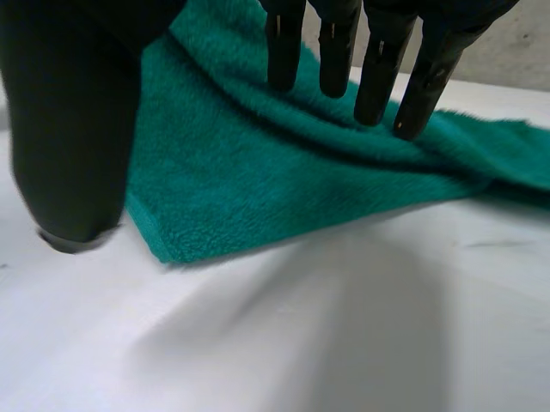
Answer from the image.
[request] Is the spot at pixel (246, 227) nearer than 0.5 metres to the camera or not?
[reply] Yes.
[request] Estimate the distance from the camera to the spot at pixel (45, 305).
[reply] Roughly 0.157 metres.
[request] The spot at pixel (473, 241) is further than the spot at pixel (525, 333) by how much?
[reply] Roughly 0.055 metres.
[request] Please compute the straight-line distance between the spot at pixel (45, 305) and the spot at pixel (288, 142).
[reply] Roughly 0.178 metres.
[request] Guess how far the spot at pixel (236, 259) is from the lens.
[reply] Roughly 0.182 metres.
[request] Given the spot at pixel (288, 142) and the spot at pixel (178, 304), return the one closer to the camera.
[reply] The spot at pixel (178, 304).
